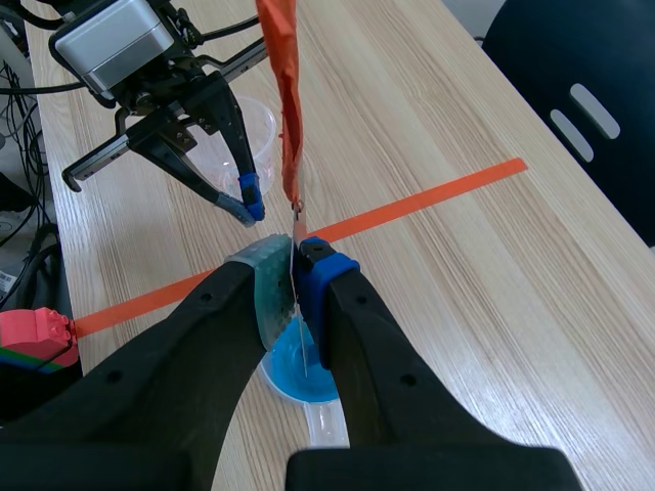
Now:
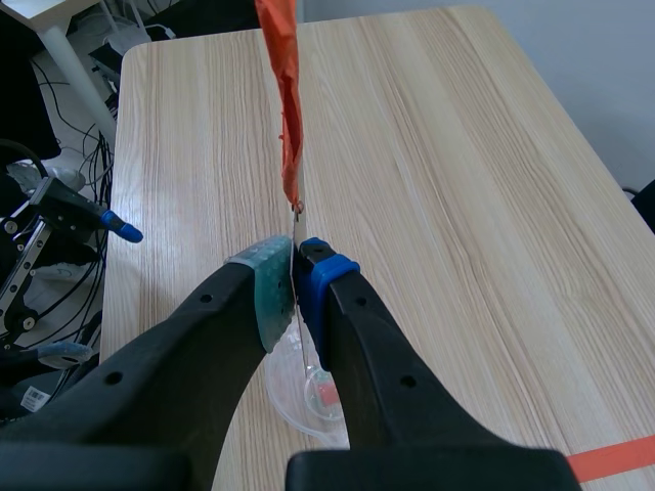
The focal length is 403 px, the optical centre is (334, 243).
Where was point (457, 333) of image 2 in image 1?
[339, 135]
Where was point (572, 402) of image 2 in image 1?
[425, 164]
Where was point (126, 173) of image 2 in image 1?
[43, 64]
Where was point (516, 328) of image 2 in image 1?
[382, 126]
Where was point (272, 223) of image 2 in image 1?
hidden
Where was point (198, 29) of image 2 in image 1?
out of view
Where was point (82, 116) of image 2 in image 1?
out of view
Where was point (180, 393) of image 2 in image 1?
on the gripper
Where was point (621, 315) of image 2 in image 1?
[460, 107]
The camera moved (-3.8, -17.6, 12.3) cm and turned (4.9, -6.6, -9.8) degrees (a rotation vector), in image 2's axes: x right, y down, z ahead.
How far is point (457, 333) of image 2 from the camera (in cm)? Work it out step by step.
Match in image 1: (339, 135)
Lens distortion: small
With the camera's turn undone = (339, 135) rotated by (-4.9, 6.6, 9.8) degrees = (400, 176)
Shift in y = 176 − 333 = -157 px
Pixels from centre = 176 − 243 = -67 px
Depth = (focal length × move down − pixels from centre × move ahead) / shift = (403 × (-17.6) − (-67) × 12.3) / (-157) = (-7092.8 − (-824.1)) / (-157) = -6268.7 / (-157) = 39.9 cm
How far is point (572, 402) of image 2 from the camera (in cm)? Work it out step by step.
Match in image 1: (425, 164)
Lens distortion: small
With the camera's turn undone = (425, 164) rotated by (-4.9, 6.6, 9.8) degrees = (483, 218)
Shift in y = 218 − 402 = -184 px
Pixels from centre = 218 − 243 = -25 px
Depth = (focal length × move down − pixels from centre × move ahead) / shift = (403 × (-17.6) − (-25) × 12.3) / (-184) = (-7092.8 − (-307.5)) / (-184) = -6785.3 / (-184) = 36.9 cm
